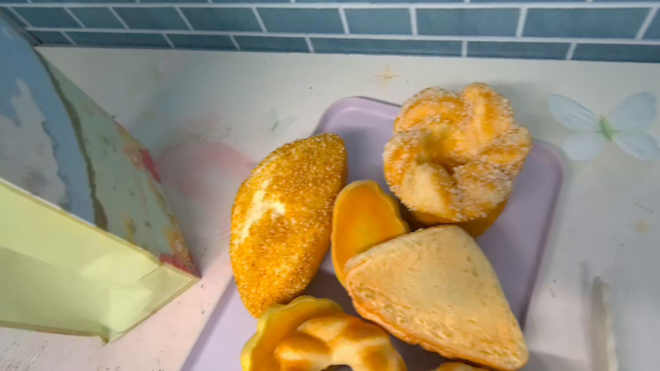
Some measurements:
<question>If crop_x is updated from the seeded loaf's center x to the sugared twist's center x, does the crop move toward the right or left?</question>
<answer>right</answer>
<question>Working left-to-right across the frame, which of the seeded loaf and the sugared twist gets handled last, the seeded loaf or the sugared twist?</question>
<answer>the sugared twist</answer>
<question>For someone standing behind the camera and looking the same way, is the turnover to their right or left?</question>
<answer>right</answer>
<question>Pushing the turnover from its right side in the image, would it travel toward the edge or the middle of the photo?</question>
<answer>the middle</answer>
